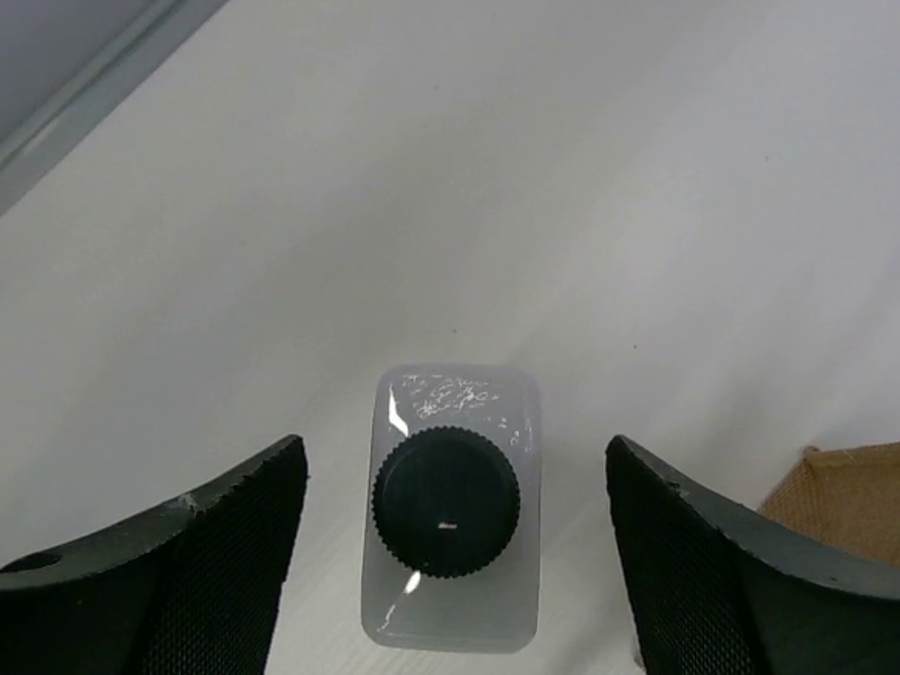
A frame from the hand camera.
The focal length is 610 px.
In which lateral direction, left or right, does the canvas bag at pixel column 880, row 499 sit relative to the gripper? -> right
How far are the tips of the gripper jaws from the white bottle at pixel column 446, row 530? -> 2.3 centimeters
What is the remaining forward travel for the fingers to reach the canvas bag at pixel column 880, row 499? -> 2.5 centimeters
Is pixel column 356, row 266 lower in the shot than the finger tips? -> no
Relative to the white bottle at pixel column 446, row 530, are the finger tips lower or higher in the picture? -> higher
